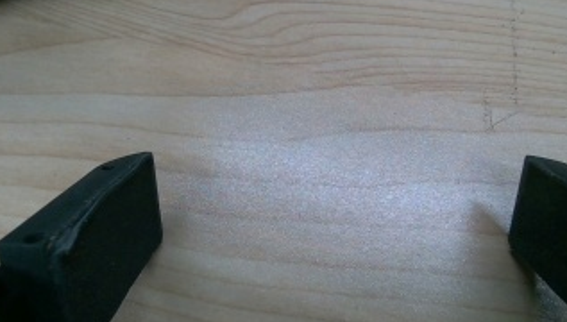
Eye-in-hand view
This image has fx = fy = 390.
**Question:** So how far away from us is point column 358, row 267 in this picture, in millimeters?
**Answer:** 115 millimeters

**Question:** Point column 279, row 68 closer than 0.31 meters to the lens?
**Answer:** yep

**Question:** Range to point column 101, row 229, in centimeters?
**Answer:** 7.0 centimeters

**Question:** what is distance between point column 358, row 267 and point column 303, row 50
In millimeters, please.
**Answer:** 79 millimeters

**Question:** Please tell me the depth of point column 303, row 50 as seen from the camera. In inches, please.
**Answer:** 5.7 inches

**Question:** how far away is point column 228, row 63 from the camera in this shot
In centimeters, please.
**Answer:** 14.4 centimeters

